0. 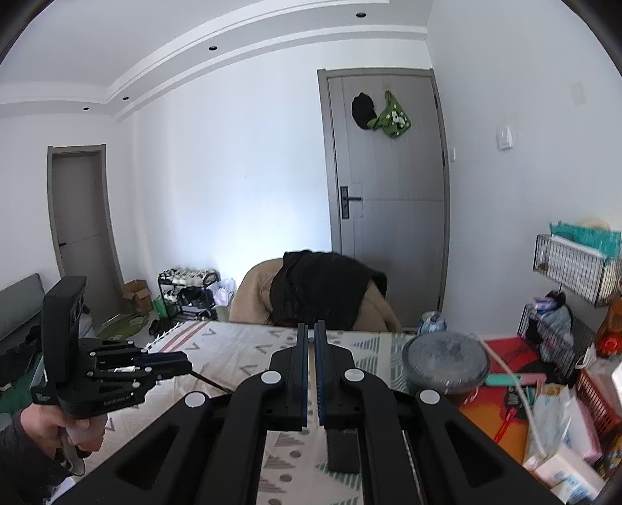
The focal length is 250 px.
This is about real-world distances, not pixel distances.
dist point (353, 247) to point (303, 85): 1.31 m
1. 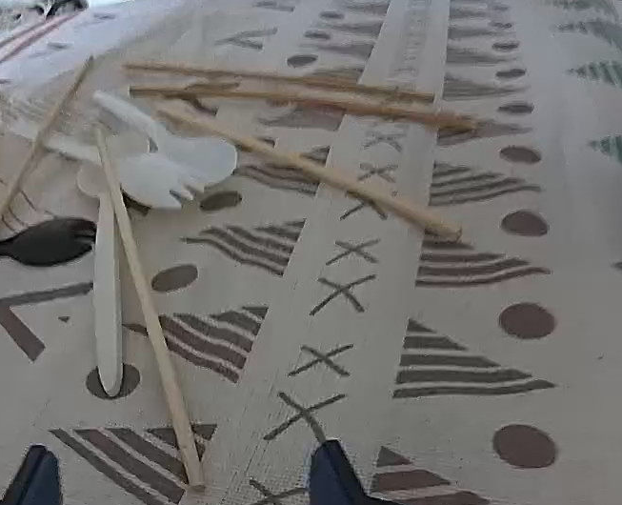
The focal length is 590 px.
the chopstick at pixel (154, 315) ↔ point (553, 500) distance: 0.13 m
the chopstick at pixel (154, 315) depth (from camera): 0.18 m
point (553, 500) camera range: 0.13 m
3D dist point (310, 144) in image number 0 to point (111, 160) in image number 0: 2.46 m
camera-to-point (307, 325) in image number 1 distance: 0.18 m
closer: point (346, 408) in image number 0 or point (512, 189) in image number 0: point (346, 408) in image number 0
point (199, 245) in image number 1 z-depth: 0.22 m
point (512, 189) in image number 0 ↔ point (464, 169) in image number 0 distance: 0.56 m
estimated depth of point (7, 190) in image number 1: 0.27 m
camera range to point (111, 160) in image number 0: 2.11 m
